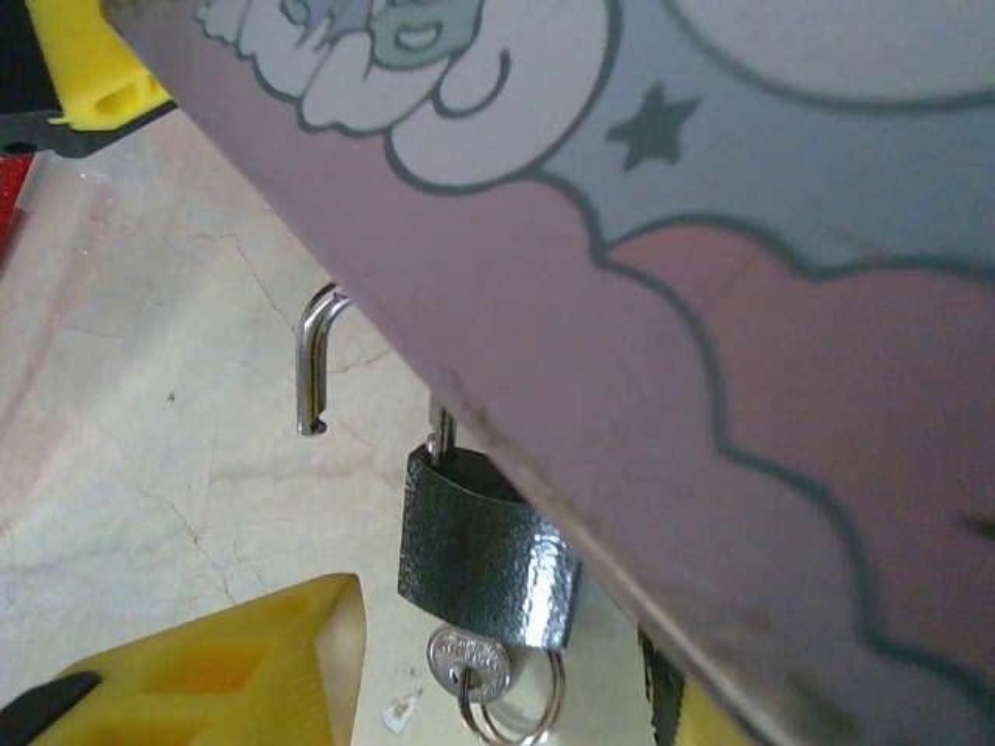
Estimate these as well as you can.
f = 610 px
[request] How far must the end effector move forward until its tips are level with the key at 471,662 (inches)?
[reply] 0.3 inches
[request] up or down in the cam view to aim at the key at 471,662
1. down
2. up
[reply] 1
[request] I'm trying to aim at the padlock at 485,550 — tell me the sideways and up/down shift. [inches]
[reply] Left: 0.1 inches, up: 0.4 inches
